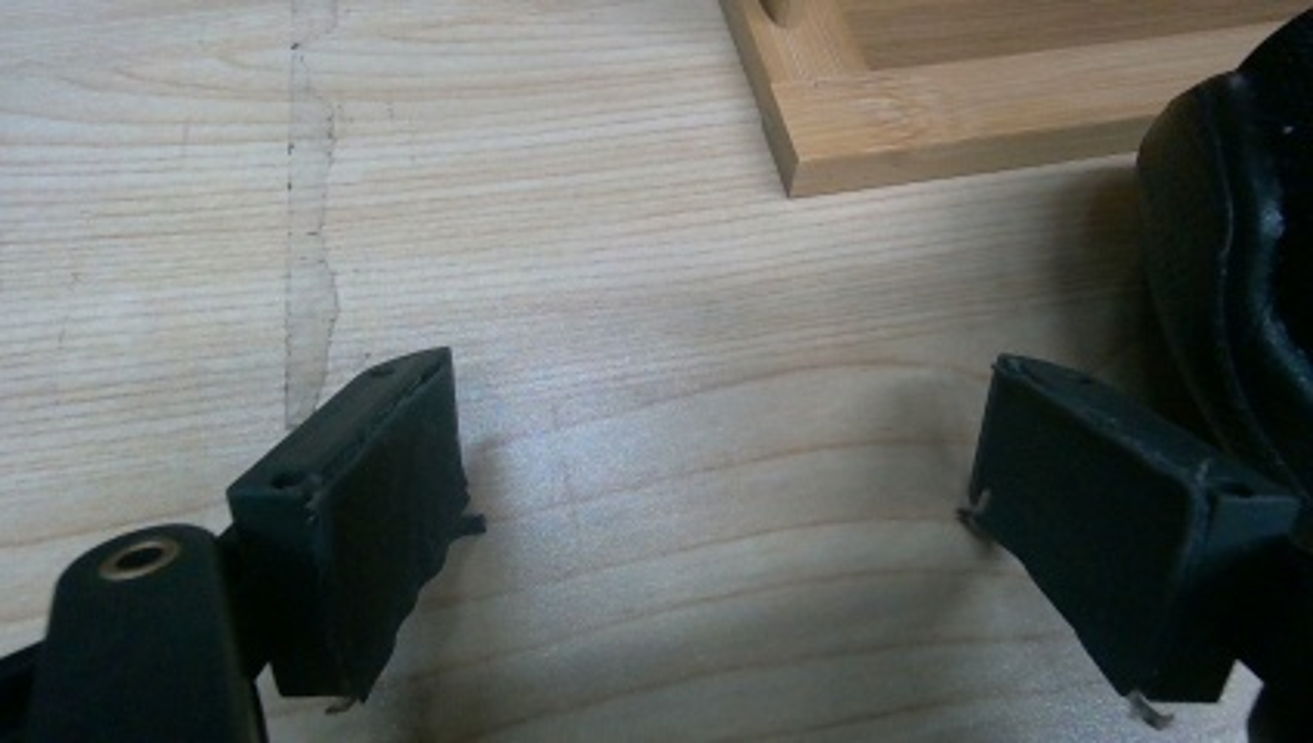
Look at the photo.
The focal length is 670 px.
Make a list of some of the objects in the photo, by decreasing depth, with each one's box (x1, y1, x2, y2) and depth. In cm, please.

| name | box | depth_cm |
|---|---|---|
| wooden tray | [722, 0, 1304, 195] | 12.8 |
| black leather object | [1140, 12, 1313, 495] | 8.0 |

